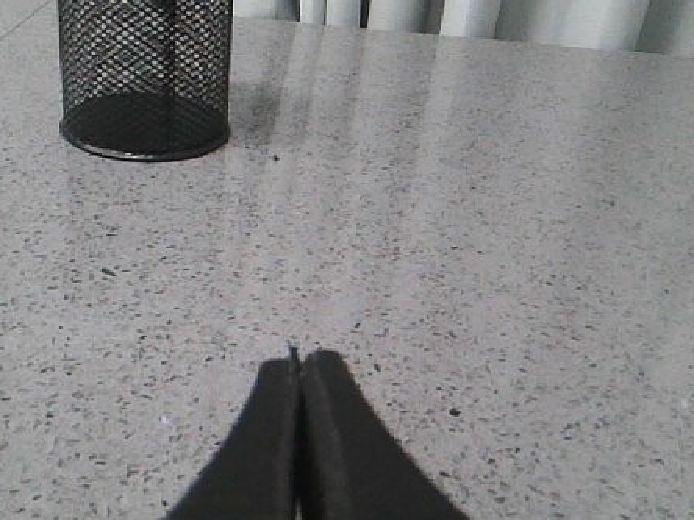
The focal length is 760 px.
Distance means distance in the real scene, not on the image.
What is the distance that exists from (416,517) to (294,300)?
194 millimetres

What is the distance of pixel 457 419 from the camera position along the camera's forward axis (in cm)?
22.6

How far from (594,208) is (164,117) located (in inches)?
7.90

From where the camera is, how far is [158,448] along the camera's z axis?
20.2cm

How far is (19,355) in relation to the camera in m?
0.224

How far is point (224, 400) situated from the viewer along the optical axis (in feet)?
0.721

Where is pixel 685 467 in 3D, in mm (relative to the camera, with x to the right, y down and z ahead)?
(93, 57, 223)

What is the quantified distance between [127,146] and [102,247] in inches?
3.06

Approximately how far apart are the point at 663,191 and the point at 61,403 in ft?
0.974

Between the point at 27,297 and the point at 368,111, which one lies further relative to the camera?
the point at 368,111

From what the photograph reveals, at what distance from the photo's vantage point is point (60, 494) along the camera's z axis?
0.186 metres

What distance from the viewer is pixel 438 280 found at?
28.9 cm

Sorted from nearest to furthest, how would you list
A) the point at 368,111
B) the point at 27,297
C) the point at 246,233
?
1. the point at 27,297
2. the point at 246,233
3. the point at 368,111

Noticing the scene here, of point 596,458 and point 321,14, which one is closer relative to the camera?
point 596,458

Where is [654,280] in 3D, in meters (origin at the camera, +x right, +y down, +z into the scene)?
(0.119, 0.007, 0.308)

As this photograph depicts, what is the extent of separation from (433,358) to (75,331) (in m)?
0.113

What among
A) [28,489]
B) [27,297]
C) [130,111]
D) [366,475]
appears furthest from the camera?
[130,111]

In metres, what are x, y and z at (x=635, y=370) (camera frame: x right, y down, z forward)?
(0.093, 0.035, 0.258)

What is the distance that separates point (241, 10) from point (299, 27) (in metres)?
0.085

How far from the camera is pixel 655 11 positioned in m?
0.624

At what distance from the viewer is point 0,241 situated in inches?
10.77

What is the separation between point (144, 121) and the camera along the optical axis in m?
0.339

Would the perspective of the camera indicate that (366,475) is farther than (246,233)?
No
